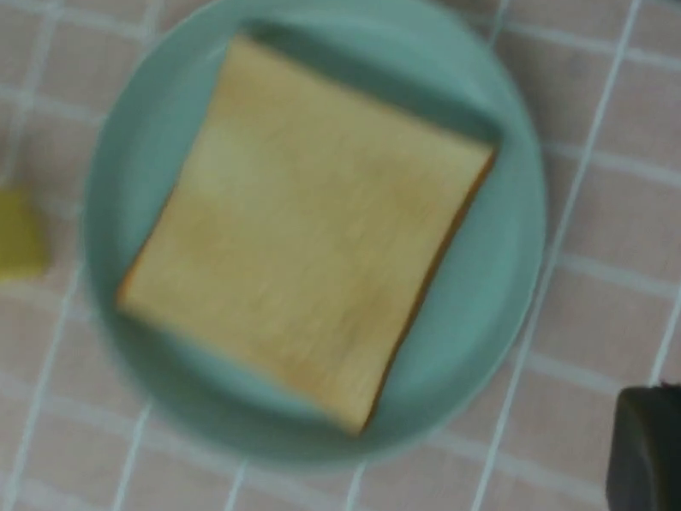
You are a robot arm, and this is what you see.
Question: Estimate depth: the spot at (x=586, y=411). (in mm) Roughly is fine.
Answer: 300 mm

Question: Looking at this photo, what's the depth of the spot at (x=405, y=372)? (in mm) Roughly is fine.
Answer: 312 mm

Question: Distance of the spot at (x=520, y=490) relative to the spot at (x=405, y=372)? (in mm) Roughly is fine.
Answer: 64 mm

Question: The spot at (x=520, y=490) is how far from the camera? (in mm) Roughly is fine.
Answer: 304 mm

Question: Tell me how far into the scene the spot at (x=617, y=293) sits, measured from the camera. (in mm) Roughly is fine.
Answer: 299 mm

